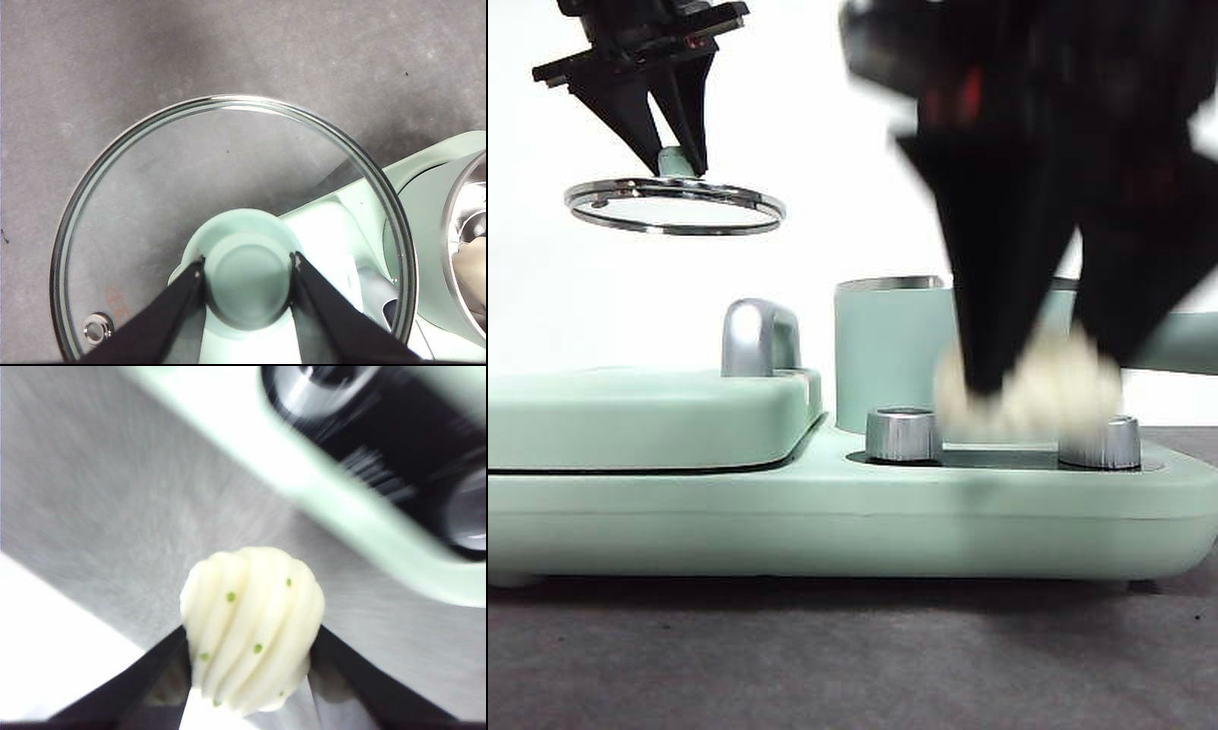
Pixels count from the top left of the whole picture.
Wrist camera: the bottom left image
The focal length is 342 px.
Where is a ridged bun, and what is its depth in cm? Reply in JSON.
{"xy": [252, 593], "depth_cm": 9.5}
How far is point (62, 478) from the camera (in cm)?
20.6
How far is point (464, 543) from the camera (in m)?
0.14
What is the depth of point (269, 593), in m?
0.10
